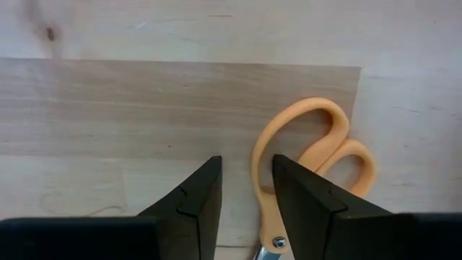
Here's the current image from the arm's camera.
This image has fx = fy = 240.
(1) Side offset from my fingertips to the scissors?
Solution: right by 1.5 in
